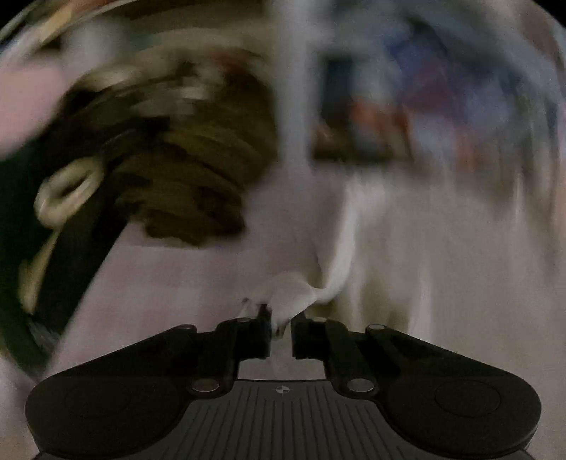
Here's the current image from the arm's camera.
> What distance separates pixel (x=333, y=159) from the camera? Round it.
0.37 metres
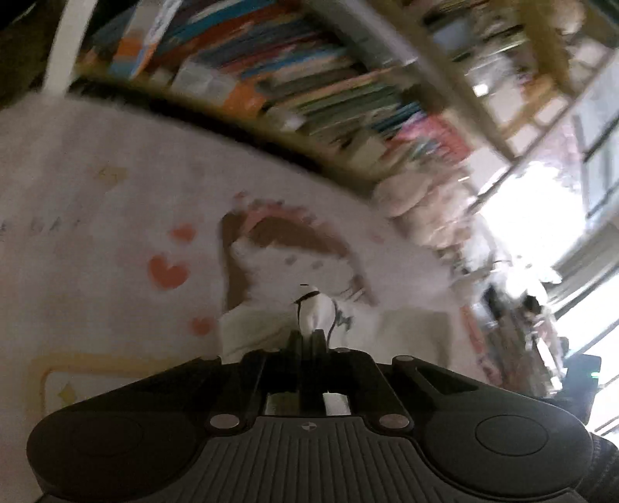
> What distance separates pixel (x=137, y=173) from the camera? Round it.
0.25 metres
